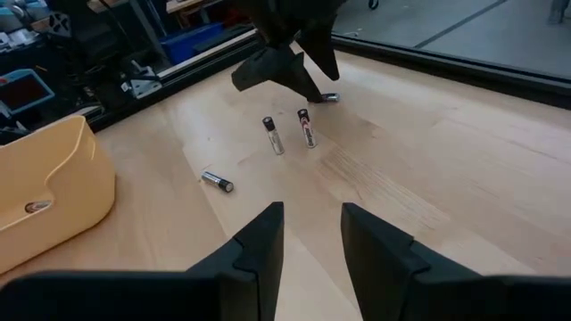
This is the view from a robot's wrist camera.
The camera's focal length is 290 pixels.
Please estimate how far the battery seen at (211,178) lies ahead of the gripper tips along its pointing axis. Roughly 18.0 centimetres ahead of the tips.
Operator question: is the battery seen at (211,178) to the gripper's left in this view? Yes
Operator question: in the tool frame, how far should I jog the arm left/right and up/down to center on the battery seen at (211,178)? Shift 9.1 centimetres left and 6.9 centimetres down.
